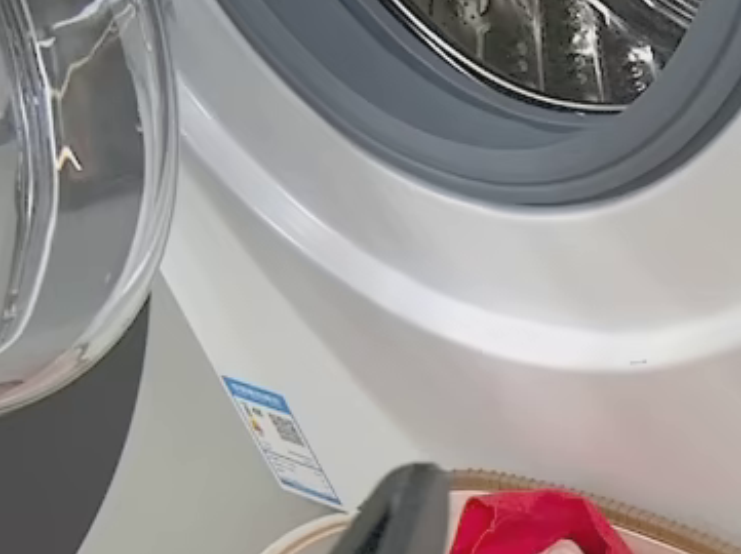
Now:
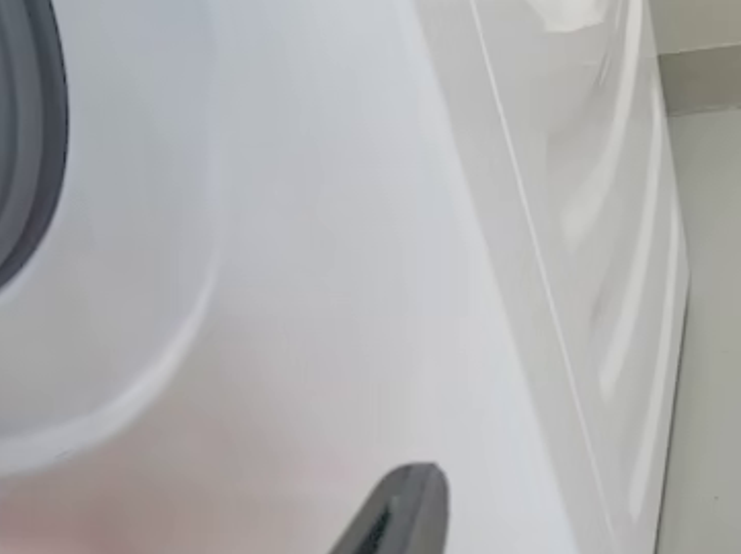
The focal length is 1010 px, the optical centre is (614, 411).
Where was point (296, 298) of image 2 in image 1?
out of view
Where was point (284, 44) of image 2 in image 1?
out of view
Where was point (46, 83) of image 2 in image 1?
out of view
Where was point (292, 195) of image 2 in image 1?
out of view
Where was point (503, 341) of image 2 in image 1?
out of view
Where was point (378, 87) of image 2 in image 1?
out of view
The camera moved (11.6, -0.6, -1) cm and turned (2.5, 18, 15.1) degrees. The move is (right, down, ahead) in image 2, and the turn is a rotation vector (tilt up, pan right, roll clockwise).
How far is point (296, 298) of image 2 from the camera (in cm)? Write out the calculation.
Same point in image 1: out of view, so can't triangulate
Estimated depth ≈ 38.4 cm
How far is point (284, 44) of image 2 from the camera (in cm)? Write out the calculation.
Same point in image 1: out of view, so can't triangulate
Estimated depth ≈ 31.9 cm
